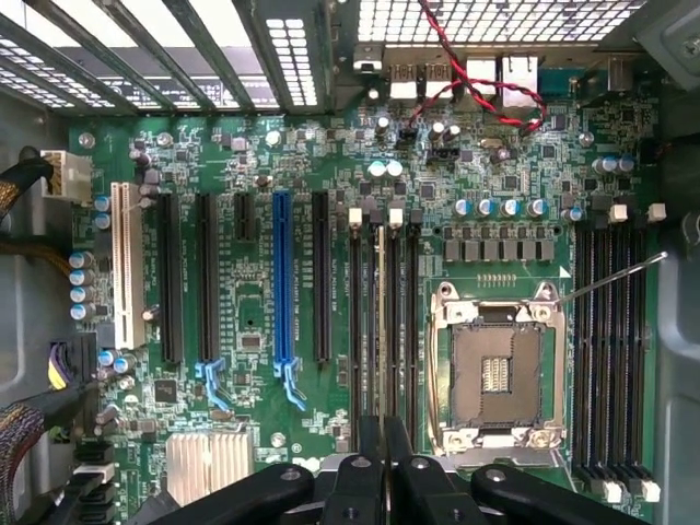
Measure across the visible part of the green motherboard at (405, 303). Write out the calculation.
Real size ≈ 31.2 cm
Edges: (94, 303), (654, 303)
Size in pixels = 654 - 94 = 560 px
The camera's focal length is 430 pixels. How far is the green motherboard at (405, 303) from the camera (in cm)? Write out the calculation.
Distance = focal length * real size / size in pixels = 430 * 31.2 / 560 = 24.0 cm
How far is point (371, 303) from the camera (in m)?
0.237
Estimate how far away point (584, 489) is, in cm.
23.9
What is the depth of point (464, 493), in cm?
8.6
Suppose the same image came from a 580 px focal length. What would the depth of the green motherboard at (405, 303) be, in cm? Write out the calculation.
Distance = focal length * real size / size in pixels = 580 * 31.2 / 560 = 32.3 cm
